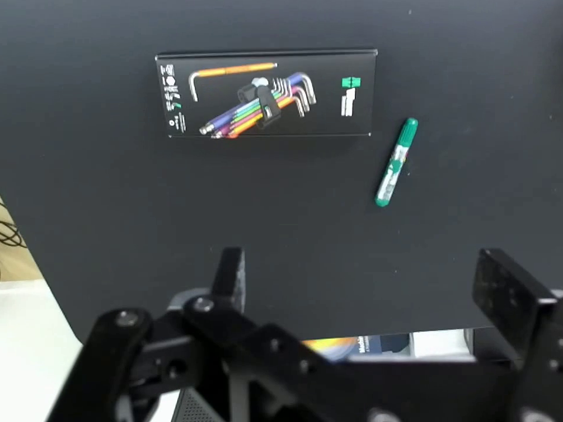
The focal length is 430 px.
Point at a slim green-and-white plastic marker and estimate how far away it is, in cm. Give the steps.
Position in the image: (396, 164)
Opposite edges: (379, 206), (413, 118)
Span in pixels = √((413 - 379)² + (206 - 118)²) = 94 px
Real span ≈ 12.0 cm
Distance = focal length · real span / span in pixels = 430 · 12.0 / 94 = 54.9 cm
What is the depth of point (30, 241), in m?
0.654
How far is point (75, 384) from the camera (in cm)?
8.6
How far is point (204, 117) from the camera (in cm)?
50.6
